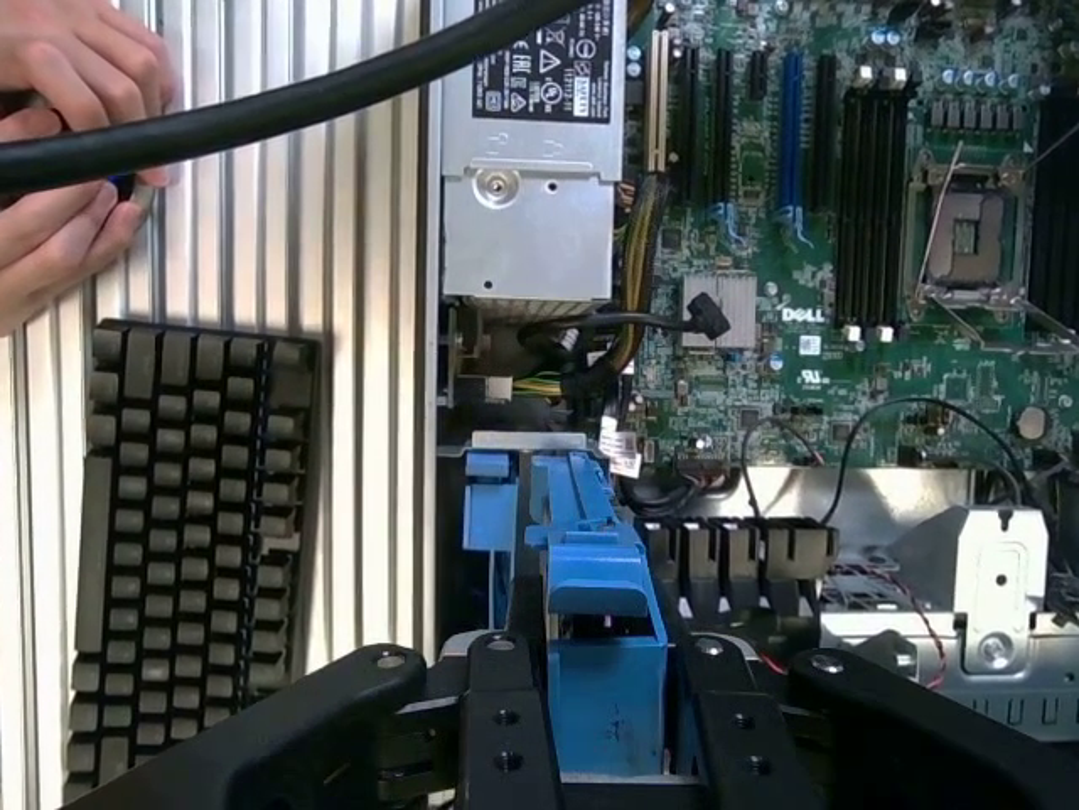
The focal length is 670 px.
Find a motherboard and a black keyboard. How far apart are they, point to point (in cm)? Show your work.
Motherboard: pixel (874, 156), depth ~ 39.8 cm
Black keyboard: pixel (199, 422), depth ~ 37.7 cm
Difference across the image ~ 42.8 cm
Depth difference = 39.8 - 37.7 = 2.1 cm
Straight-line distance = sqrt(difference across the image**2 + depth difference**2) = sqrt(42.8**2 + 2.1**2) = 42.9 cm
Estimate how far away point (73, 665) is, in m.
0.38
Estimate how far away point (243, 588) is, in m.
0.39
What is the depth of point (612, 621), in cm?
11.9
